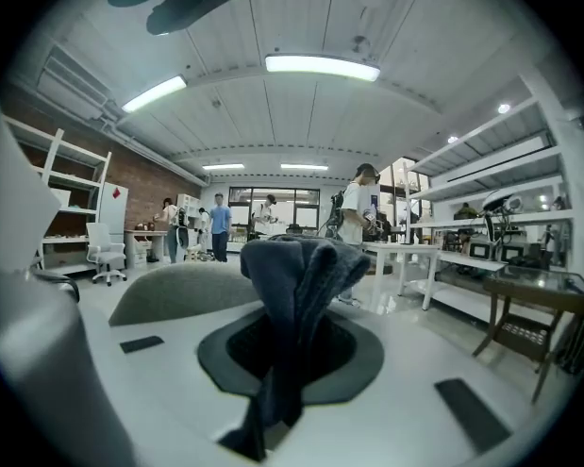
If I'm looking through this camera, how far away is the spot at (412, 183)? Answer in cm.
roughly 499.4 cm
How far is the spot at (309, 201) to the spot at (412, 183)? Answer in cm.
roughly 488.5 cm
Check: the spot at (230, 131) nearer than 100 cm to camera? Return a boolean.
false
